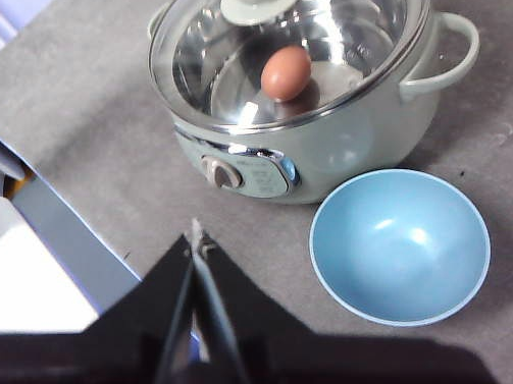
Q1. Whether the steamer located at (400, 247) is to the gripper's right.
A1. yes

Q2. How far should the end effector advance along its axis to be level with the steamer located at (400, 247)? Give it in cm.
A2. 20.5 cm

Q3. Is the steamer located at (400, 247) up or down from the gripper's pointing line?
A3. down

